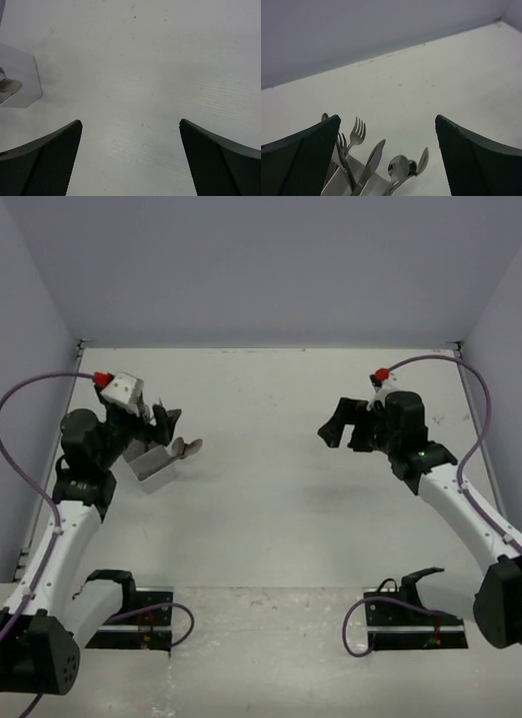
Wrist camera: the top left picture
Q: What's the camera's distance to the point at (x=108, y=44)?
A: It's about 38.4cm away.
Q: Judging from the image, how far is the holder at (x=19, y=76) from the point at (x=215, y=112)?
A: Roughly 45.8cm.
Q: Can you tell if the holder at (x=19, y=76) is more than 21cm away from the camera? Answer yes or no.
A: yes
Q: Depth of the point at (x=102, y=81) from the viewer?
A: 37.9cm or so.
